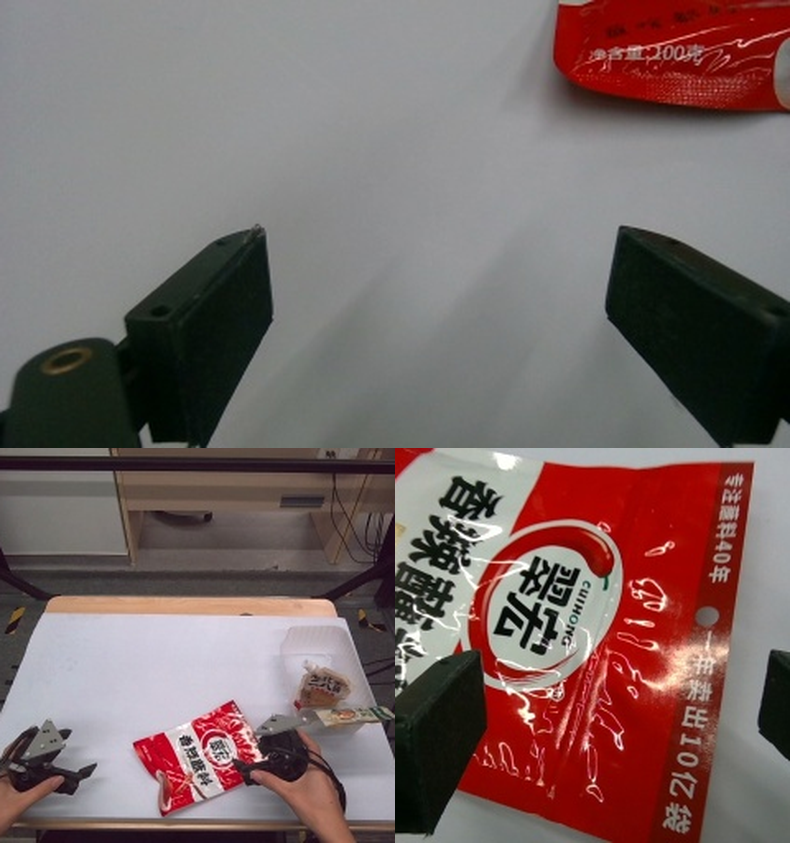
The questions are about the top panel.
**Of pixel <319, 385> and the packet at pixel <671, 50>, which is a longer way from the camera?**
The packet at pixel <671, 50>.

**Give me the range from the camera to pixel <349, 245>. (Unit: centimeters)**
14.5 cm.

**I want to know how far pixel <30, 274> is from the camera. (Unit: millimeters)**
152 mm.

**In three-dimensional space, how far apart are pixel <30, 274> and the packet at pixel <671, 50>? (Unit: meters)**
0.252 m.

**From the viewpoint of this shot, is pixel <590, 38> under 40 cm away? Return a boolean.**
True

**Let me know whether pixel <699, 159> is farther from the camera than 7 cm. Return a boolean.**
True

